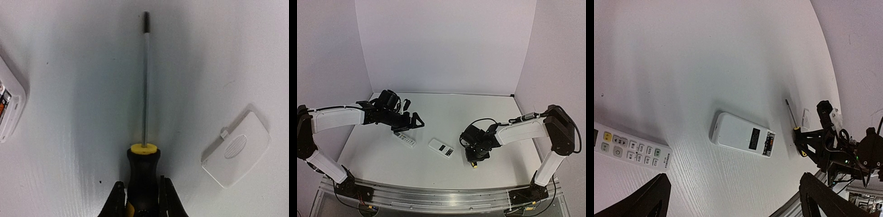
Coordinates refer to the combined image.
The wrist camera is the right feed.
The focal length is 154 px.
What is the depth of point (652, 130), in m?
0.19
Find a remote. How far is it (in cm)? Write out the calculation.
Pixel: (736, 133)
Edge pixels: (739, 150), (748, 121)
Apparent span = sqrt((748 - 739)^2 + (150 - 121)^2) = 30 px
Physical span: about 5.1 cm
Distance = focal length * physical span / apparent span = 154 * 5.1 / 30 = 26.2 cm
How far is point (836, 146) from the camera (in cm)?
26.4
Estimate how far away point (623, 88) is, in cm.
17.4
